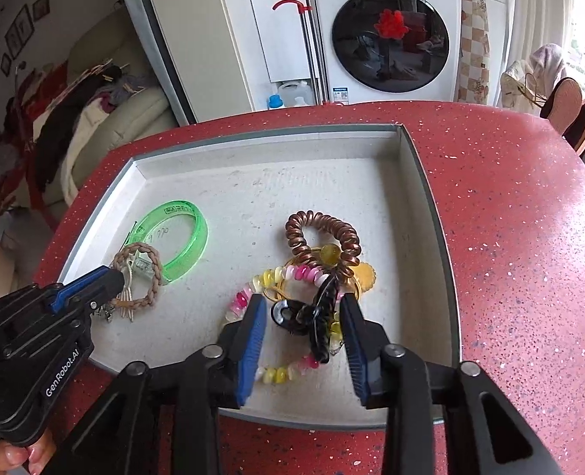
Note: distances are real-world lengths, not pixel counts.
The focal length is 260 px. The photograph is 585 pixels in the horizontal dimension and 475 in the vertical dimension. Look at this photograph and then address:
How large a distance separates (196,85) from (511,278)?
3.456ft

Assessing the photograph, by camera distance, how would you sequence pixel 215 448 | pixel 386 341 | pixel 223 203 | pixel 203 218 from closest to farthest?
pixel 215 448 < pixel 386 341 < pixel 203 218 < pixel 223 203

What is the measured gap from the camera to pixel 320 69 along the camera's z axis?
2.900 feet

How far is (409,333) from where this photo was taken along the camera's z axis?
5.08 inches

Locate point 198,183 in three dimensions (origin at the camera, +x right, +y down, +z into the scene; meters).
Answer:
(-0.094, -0.053, 0.244)

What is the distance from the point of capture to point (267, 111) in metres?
0.324

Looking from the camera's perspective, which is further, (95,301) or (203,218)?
(203,218)

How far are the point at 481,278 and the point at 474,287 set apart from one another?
1.0 cm

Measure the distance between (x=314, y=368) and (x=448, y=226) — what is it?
135mm

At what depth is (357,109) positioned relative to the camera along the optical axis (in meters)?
0.290

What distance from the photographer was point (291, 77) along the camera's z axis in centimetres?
105.3

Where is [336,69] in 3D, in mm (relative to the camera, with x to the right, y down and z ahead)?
(184, -718, 939)

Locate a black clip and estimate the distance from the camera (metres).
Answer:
(321, 329), 0.122 metres

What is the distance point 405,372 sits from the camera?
6.4 cm

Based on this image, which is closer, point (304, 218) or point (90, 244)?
point (304, 218)

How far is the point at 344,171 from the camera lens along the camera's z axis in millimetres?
216

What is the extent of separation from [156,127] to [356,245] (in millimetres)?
1035

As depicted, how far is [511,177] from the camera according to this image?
0.183 m
